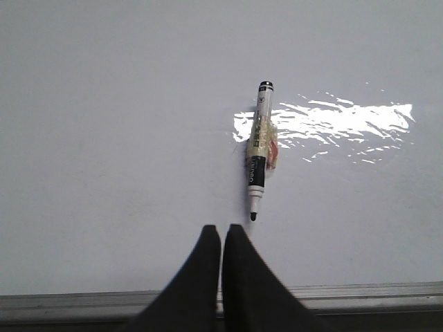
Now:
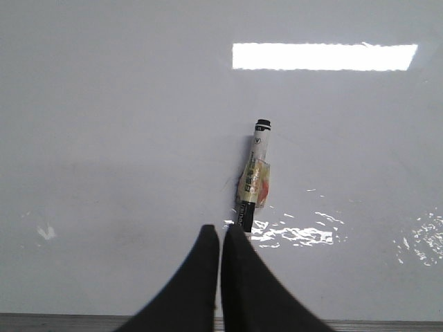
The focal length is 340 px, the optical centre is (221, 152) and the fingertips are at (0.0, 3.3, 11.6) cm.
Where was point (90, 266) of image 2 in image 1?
[95, 239]
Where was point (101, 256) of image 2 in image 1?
[107, 227]
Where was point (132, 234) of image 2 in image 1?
[140, 203]
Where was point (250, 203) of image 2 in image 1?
[260, 157]
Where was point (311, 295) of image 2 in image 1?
[339, 258]
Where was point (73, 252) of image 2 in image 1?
[77, 225]
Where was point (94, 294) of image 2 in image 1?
[98, 269]
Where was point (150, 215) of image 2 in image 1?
[158, 183]
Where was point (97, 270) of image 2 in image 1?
[102, 243]
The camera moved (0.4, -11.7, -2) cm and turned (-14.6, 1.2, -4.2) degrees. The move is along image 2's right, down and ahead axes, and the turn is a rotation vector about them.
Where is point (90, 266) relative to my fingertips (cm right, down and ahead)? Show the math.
In image 1: (95, 239)
Lens distortion: small
Without the rotation = (95, 239) rotated by (14.6, -1.2, 4.2) degrees = (88, 142)
Disparity in y = 142 - 266 = -124 px
Pixels from centre = 142 - 152 = -10 px
Depth = (focal length × move down - pixels from centre × move ahead) / disparity = (340 × (-11.7) - (-10) × (-2)) / (-124) = (-3978 - 20) / (-124) = -3998 / (-124) = 32.2 cm
Right of the camera = (x - centre x) × depth / focal length = (90 - 221) × 32.2 / 340 = -12.4 cm
Down from the camera = (y - centre y) × depth / focal length = (266 - 152) × 32.2 / 340 = 10.8 cm
From the fingertips = (right, down, depth) - fingertips = (-12.4, 10.8, 32.2) - (0.0, 3.3, 11.6) = (-12.4, 7.5, 20.6) cm
Is that point where the fingertips would close? no
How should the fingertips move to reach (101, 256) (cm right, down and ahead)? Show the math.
In image 1: (107, 227)
Lens distortion: small
Without the rotation = (107, 227) rotated by (14.6, -1.2, 4.2) degrees = (99, 131)
Disparity in y = 131 - 256 = -125 px
Pixels from centre = 131 - 152 = -21 px
Depth = (focal length × move down - pixels from centre × move ahead) / disparity = (340 × (-11.7) - (-21) × (-2)) / (-125) = (-3978 - 42) / (-125) = -4020 / (-125) = 32.2 cm
Right of the camera = (x - centre x) × depth / focal length = (101 - 221) × 32.2 / 340 = -11.4 cm
Down from the camera = (y - centre y) × depth / focal length = (256 - 152) × 32.2 / 340 = 9.8 cm
From the fingertips = (right, down, depth) - fingertips = (-11.4, 9.8, 32.2) - (0.0, 3.3, 11.6) = (-11.4, 6.5, 20.6) cm
Is that point where the fingertips would close? no
